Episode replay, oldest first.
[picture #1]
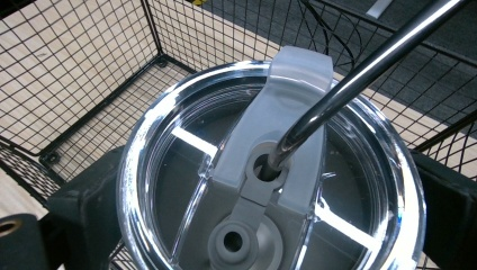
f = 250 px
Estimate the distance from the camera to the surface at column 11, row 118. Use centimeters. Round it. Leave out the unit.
30

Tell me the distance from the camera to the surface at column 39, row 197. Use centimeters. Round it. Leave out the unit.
15

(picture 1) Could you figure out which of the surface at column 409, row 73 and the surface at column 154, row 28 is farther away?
surface at column 409, row 73

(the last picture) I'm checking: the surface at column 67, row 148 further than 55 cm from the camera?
No.

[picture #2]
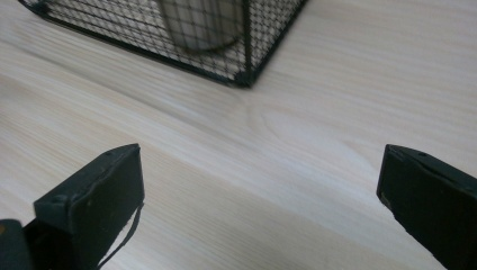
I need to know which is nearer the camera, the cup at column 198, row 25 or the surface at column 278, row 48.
cup at column 198, row 25

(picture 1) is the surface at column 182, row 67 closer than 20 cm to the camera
No.

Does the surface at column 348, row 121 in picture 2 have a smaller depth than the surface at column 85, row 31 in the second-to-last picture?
Yes.

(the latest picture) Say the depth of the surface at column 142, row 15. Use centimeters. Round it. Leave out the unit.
30

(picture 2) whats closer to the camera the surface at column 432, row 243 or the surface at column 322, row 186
surface at column 432, row 243

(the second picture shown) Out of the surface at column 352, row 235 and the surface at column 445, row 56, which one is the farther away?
surface at column 445, row 56

